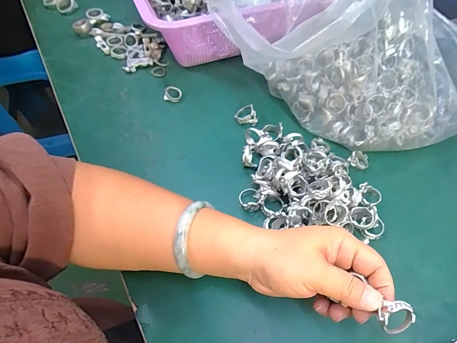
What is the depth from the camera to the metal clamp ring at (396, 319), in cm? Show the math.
Edges: (377, 317), (416, 317)
Physical size across the view ~ 2.8 cm
Size in the image = 416 - 377 = 39 px
Focal length ~ 300 px
Distance from the camera = focal length * physical size / size in the image = 300 * 2.8 / 39 = 21.5 cm
